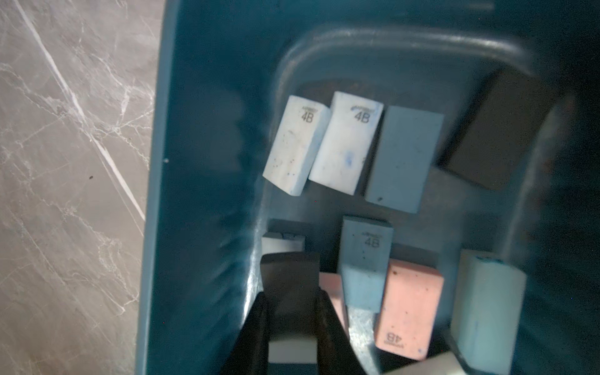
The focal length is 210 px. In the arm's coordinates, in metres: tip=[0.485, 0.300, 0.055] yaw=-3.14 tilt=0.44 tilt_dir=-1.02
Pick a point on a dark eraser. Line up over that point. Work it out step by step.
Dark eraser: at (289, 276)
Where the gripper would land: (294, 303)
Error right in the picture ~ 0.000 m
Error up in the picture ~ 0.015 m
Picture right, in the arm's axes = (cos(yaw), sin(yaw)) = (cos(-3.14), sin(-3.14)) = (-1.000, -0.002)
Picture up, in the arm's axes = (-sin(yaw), cos(yaw)) = (0.002, -1.000)
Move = error right * picture right + error up * picture up = 0.000 * (-1.000, -0.002) + 0.015 * (0.002, -1.000) = (0.000, -0.015) m
Target = tip + move = (0.485, 0.300) + (0.000, -0.015) = (0.485, 0.285) m
Length of the move = sqrt(0.000**2 + (-0.015)**2) = 0.015 m
Lined up before the move (within 0.02 m)? 0.015 < 0.02, so yes
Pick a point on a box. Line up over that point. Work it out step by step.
Box: at (194, 130)
Where the gripper would land: (294, 303)
Error right in the picture ~ -0.033 m
Error up in the picture ~ 0.070 m
Picture right, in the arm's axes = (cos(yaw), sin(yaw)) = (cos(-3.14), sin(-3.14)) = (-1.000, -0.002)
Picture up, in the arm's axes = (-sin(yaw), cos(yaw)) = (0.002, -1.000)
Move = error right * picture right + error up * picture up = -0.033 * (-1.000, -0.002) + 0.070 * (0.002, -1.000) = (0.033, -0.070) m
Target = tip + move = (0.485, 0.300) + (0.033, -0.070) = (0.518, 0.230) m
Length of the move = sqrt(0.033**2 + (-0.070)**2) = 0.077 m
Lined up before the move (within 0.02 m)? 0.077 >= 0.02, so no
